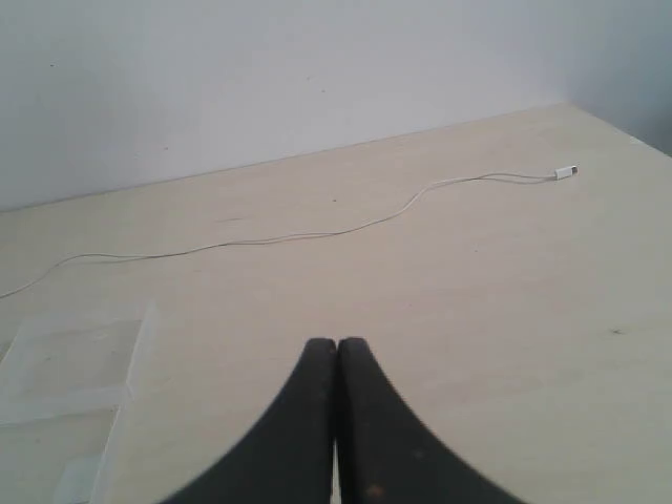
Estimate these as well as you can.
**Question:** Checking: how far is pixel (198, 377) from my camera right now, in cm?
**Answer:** 37.4 cm

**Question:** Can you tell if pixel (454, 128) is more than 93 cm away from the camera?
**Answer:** No

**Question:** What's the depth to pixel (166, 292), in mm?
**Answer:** 469 mm

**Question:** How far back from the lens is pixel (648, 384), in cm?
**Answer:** 31.9 cm

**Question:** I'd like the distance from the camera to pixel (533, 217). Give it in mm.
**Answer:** 488 mm

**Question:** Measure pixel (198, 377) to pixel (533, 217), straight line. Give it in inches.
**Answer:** 12.9 in

